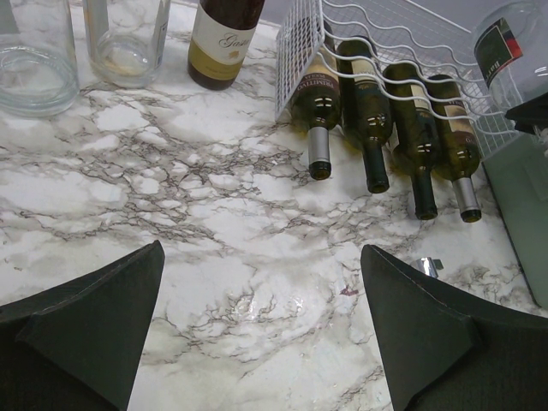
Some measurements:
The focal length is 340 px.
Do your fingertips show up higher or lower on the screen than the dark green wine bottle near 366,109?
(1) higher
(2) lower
(2) lower
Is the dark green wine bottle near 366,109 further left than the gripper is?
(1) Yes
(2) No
(2) No
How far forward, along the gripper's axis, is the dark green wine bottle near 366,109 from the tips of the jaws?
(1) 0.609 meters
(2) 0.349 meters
(2) 0.349 meters
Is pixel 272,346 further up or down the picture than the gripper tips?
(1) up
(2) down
(2) down
